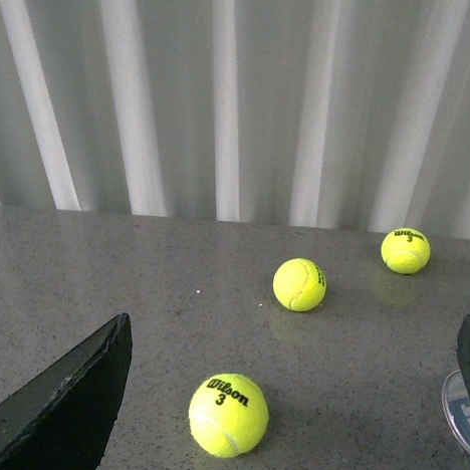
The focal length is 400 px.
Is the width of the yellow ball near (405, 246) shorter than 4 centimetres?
no
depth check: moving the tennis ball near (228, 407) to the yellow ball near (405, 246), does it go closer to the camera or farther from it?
farther
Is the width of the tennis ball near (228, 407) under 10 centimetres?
yes
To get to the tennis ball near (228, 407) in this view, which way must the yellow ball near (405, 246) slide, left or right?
left
